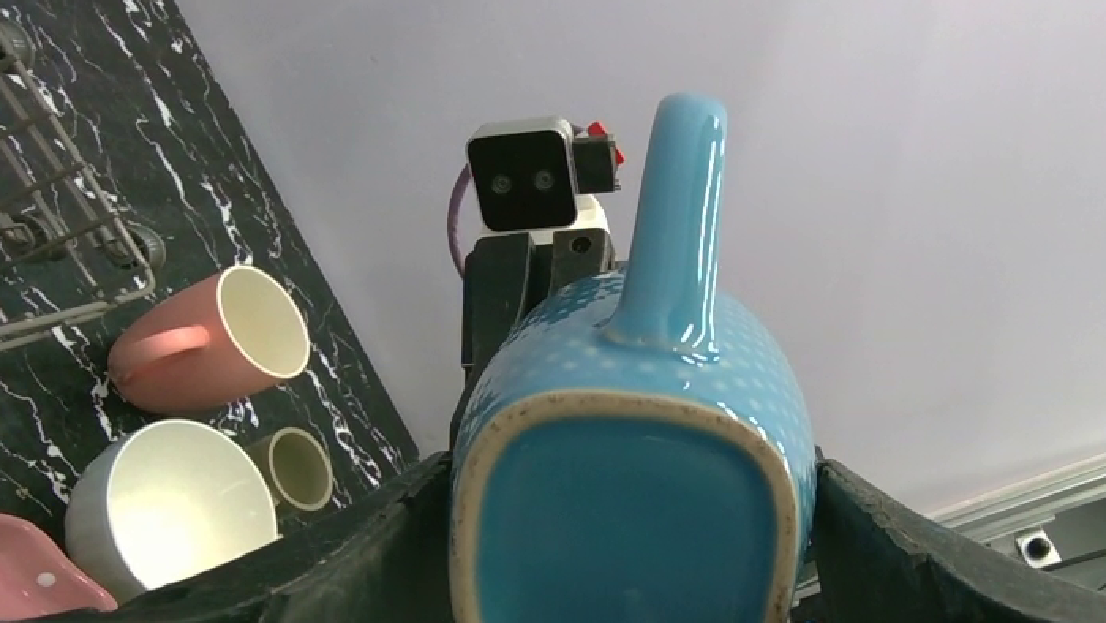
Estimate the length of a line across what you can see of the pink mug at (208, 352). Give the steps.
Physical span: about 7.6 cm
Opposite edges: (181, 290), (230, 400)
Apparent span = sqrt((230 - 181)^2 + (400 - 290)^2) = 120 px
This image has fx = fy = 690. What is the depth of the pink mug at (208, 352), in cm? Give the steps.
Depth = focal length * physical span / apparent span = 690 * 7.6 / 120 = 43.7 cm
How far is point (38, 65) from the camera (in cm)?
48.8
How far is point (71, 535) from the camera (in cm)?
35.2
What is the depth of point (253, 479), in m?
0.450
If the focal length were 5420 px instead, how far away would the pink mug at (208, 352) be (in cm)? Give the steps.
Depth = focal length * physical span / apparent span = 5420 * 7.6 / 120 = 343.3 cm
